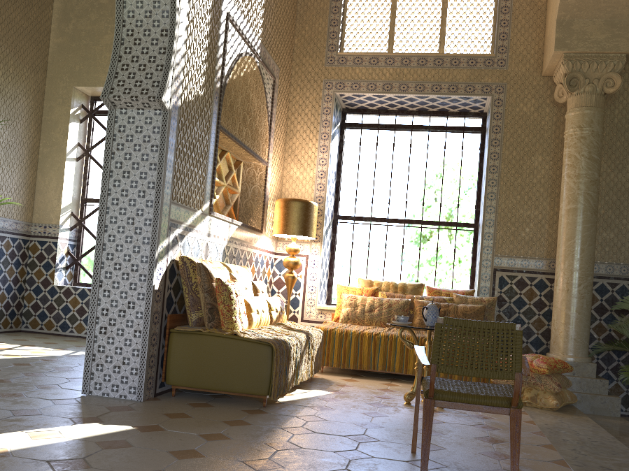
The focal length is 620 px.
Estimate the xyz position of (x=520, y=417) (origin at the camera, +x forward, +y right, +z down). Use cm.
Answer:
(451, 153, 135)

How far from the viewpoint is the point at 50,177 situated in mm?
12542

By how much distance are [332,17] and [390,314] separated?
5.66m

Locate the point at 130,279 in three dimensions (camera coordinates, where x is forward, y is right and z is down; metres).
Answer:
(6.60, -1.95, 0.47)

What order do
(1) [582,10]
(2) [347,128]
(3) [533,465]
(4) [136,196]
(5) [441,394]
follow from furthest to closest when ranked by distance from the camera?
(2) [347,128] → (1) [582,10] → (4) [136,196] → (3) [533,465] → (5) [441,394]

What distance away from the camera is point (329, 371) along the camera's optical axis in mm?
10049

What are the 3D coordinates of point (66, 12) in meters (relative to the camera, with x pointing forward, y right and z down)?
(12.83, -5.00, -4.48)

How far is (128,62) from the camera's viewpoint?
22.3 ft

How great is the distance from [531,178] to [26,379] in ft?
27.5

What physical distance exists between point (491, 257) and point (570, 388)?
2.58 meters

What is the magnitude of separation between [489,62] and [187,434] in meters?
8.61

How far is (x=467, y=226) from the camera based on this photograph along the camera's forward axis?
11.8 m

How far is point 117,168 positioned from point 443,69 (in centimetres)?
670

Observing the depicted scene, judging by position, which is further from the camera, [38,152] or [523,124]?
[38,152]

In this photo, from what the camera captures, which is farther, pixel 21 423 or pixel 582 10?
pixel 582 10

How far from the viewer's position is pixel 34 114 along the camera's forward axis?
40.9 feet

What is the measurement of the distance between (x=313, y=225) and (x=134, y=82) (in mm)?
4484

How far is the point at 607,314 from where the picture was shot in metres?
10.3

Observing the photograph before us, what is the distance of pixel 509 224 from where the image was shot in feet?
35.2

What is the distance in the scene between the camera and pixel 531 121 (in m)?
10.8

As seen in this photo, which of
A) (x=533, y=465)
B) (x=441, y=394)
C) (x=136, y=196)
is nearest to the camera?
(x=441, y=394)

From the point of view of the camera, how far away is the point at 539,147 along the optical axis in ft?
35.3

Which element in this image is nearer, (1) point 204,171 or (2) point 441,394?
(2) point 441,394
